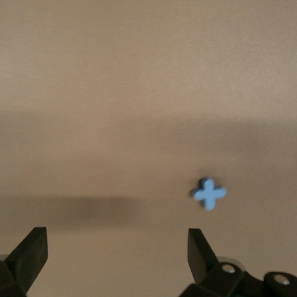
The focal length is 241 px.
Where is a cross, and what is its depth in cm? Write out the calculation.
Position in the image: (208, 194)
Edges: (198, 183), (216, 199)
Span in pixels = sqrt((216 - 198)**2 + (199 - 183)**2) = 24 px
True span ~ 2.2 cm
Depth = focal length * true span / span in pixels = 241 * 2.2 / 24 = 22.1 cm
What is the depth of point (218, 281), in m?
0.096
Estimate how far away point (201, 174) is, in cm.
22.5
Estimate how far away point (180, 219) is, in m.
0.232
